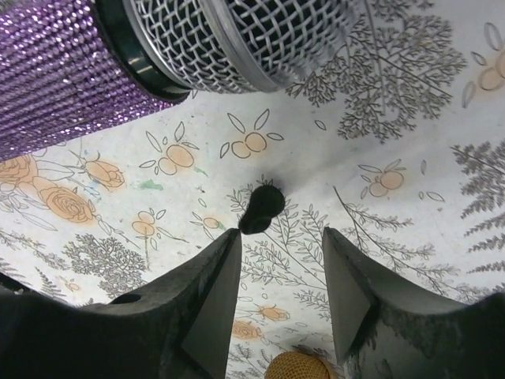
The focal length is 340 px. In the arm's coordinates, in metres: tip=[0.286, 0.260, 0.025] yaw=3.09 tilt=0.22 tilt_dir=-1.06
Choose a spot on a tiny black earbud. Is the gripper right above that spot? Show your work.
Tiny black earbud: pixel (264, 205)
Going straight down, the gripper lands at: (286, 208)
Offset right in the image ≈ -0.009 m
Offset up in the image ≈ 0.005 m
Image right, in the arm's axes = (cos(yaw), sin(yaw)) = (cos(3.09), sin(3.09)) = (-0.999, 0.052)
Image up, in the arm's axes = (-sin(yaw), cos(yaw)) = (-0.052, -0.999)
Move = offset right × image right + offset up × image up = -0.009 × (-0.999, 0.052) + 0.005 × (-0.052, -0.999) = (0.009, -0.005) m
Goal = tip + move = (0.286, 0.260) + (0.009, -0.005) = (0.295, 0.255) m
Distance to move = √(0.009² + (-0.005)²) = 0.010 m
Lined up (within 0.02 m)? 0.010 < 0.02, so yes
